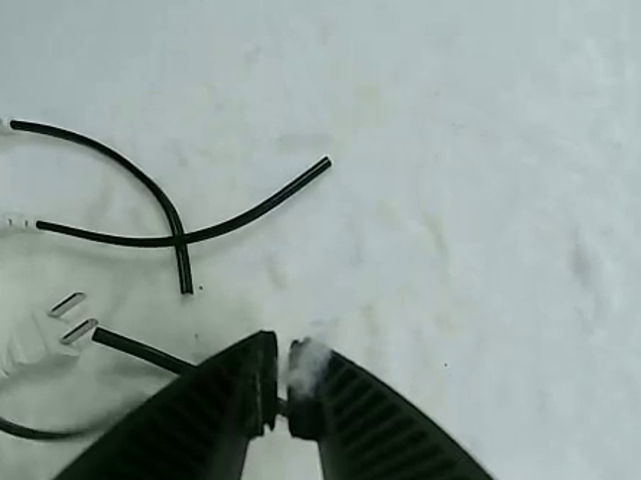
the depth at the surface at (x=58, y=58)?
Roughly 29.3 cm.
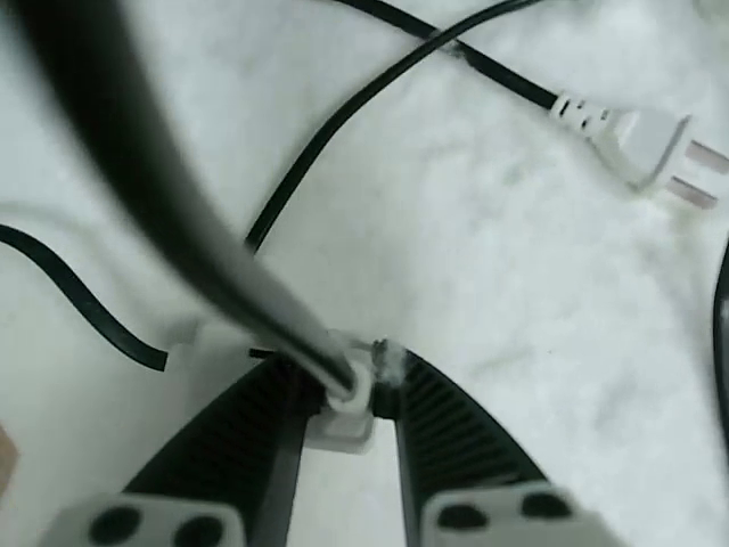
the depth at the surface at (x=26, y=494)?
Roughly 14.2 cm.
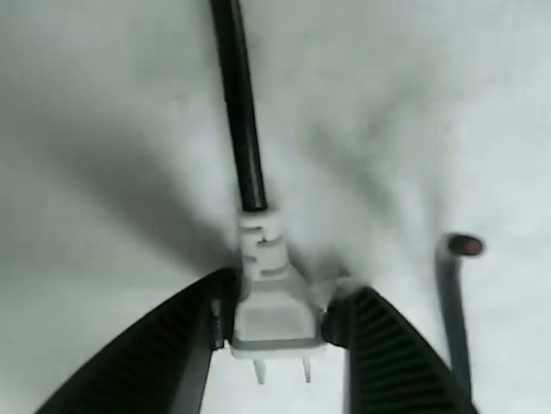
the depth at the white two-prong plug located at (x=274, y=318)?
Roughly 11.3 cm.
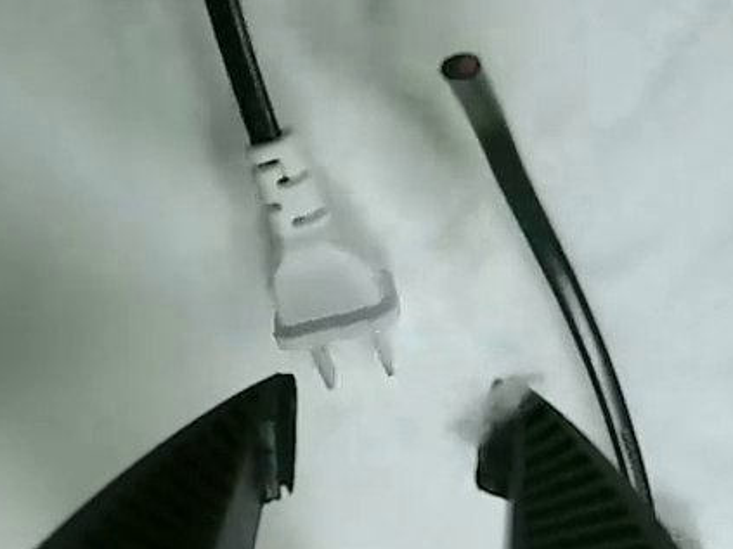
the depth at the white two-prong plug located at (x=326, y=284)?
Roughly 15.0 cm.
